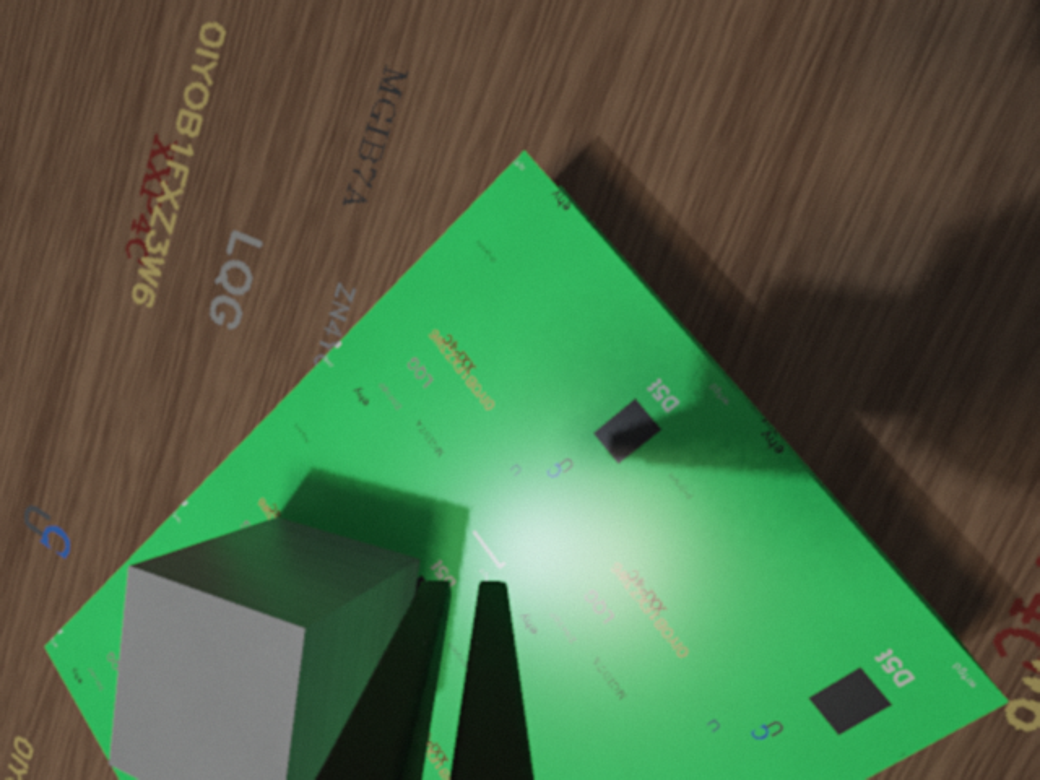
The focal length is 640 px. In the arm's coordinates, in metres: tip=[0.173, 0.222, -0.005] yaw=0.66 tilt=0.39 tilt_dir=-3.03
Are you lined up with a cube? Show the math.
Cube: at (251, 652)
Spot straight below the gripper: (554, 517)
Offset right in the picture ~ -0.054 m
Offset up in the picture ~ -0.023 m
Picture right, in the arm's axes = (cos(yaw), sin(yaw)) = (cos(0.66), sin(0.66)) = (0.790, 0.613)
Picture up, in the arm's axes = (-sin(yaw), cos(yaw)) = (-0.613, 0.790)
Move = offset right * picture right + offset up * picture up = -0.054 * (0.790, 0.613) + (-0.023) * (-0.613, 0.790) = (-0.029, -0.051) m
Target = tip + move = (0.173, 0.222) + (-0.029, -0.051) = (0.144, 0.171) m
Length of the move = sqrt((-0.029)**2 + (-0.051)**2) = 0.059 m
Lined up (within 0.02 m)? 0.059 >= 0.02, so no
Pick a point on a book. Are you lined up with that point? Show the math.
Book: at (589, 522)
Spot straight below the gripper: (554, 517)
Offset right in the picture ~ 0.009 m
Offset up in the picture ~ -0.001 m
Picture right, in the arm's axes = (cos(yaw), sin(yaw)) = (cos(0.66), sin(0.66)) = (0.790, 0.613)
Picture up, in the arm's axes = (-sin(yaw), cos(yaw)) = (-0.613, 0.790)
Move = offset right * picture right + offset up * picture up = 0.009 * (0.790, 0.613) + (-0.001) * (-0.613, 0.790) = (0.008, 0.005) m
Target = tip + move = (0.173, 0.222) + (0.008, 0.005) = (0.181, 0.227) m
Length of the move = sqrt(0.008**2 + 0.005**2) = 0.009 m
Lined up (within 0.02 m)? 0.009 < 0.02, so yes
